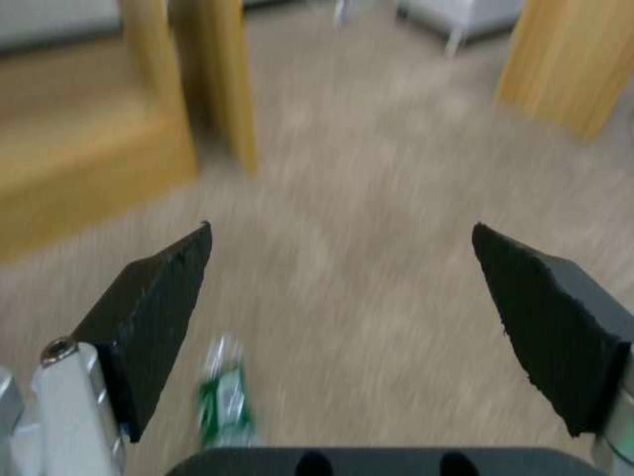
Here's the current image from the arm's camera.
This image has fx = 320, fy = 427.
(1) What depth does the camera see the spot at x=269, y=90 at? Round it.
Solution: ~38 inches
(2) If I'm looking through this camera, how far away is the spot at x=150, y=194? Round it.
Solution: ~24 inches
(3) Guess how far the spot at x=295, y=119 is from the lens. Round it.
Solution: ~34 inches
